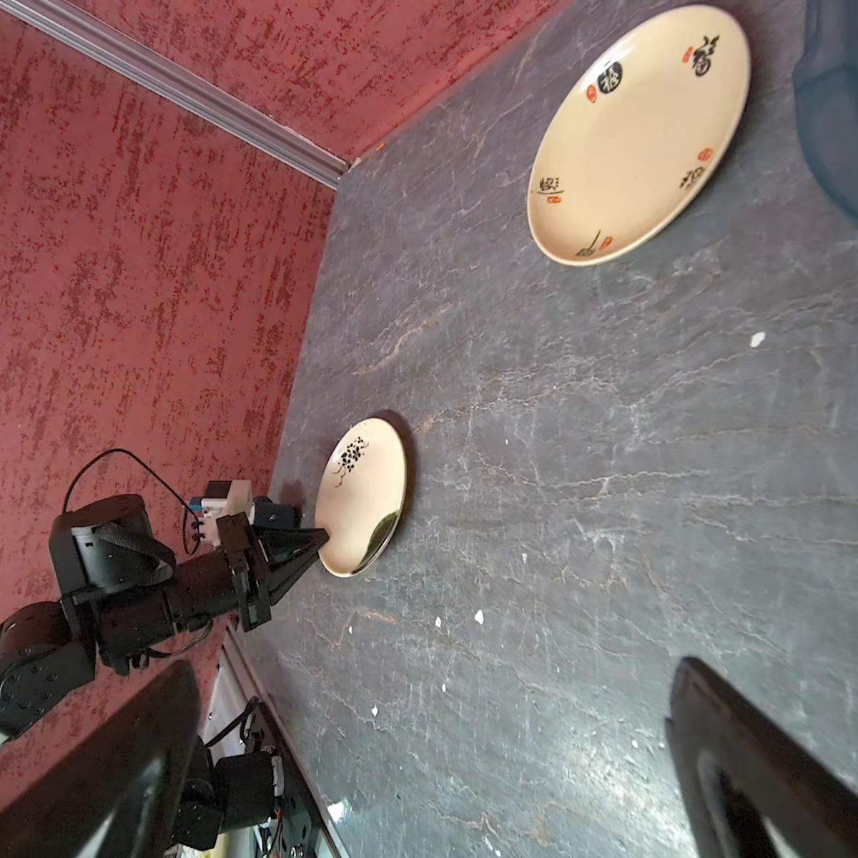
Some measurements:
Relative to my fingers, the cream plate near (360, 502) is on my left.
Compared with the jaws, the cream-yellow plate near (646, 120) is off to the right.
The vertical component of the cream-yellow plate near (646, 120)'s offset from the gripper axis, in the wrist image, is 109 mm up.
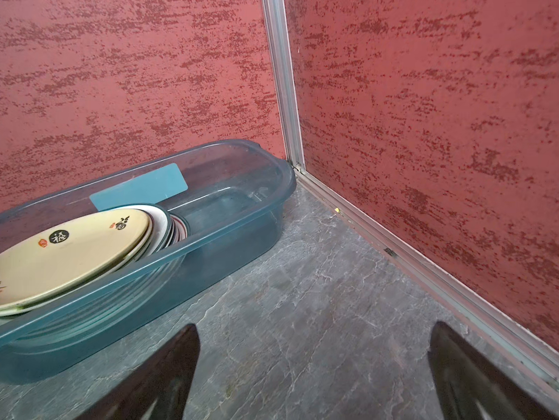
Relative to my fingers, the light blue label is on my left.
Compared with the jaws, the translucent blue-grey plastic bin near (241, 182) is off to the left.
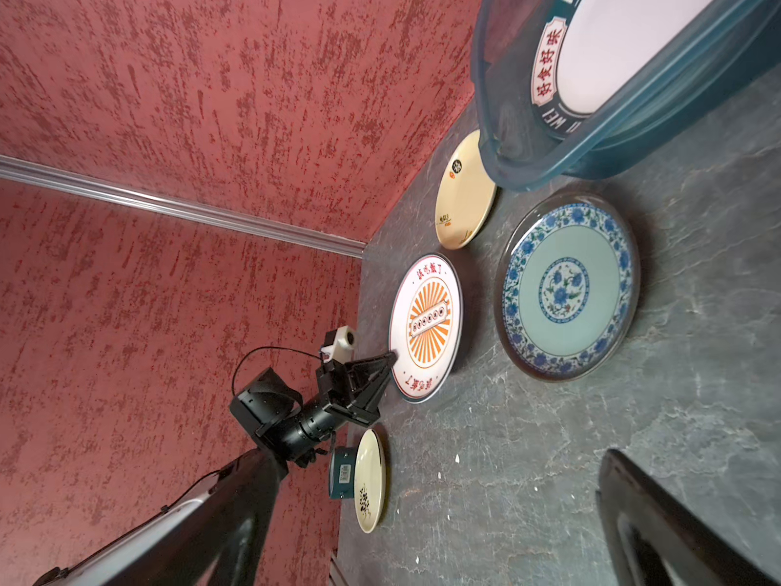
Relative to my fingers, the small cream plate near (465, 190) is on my right.
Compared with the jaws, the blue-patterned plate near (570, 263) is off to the right.
